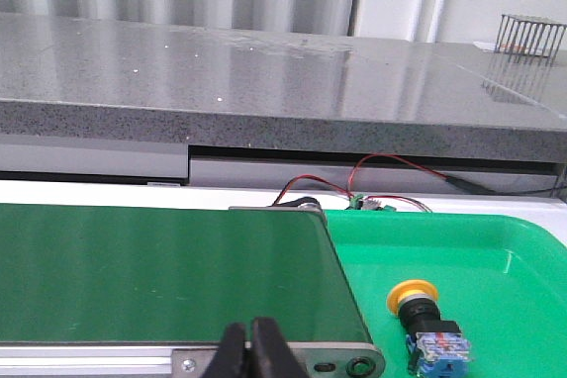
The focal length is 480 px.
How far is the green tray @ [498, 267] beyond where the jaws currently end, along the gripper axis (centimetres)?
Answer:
28.3 centimetres
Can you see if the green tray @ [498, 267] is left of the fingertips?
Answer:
No
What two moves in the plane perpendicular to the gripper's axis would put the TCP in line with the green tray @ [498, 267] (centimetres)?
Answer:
Right: 21.5 centimetres / down: 11.1 centimetres
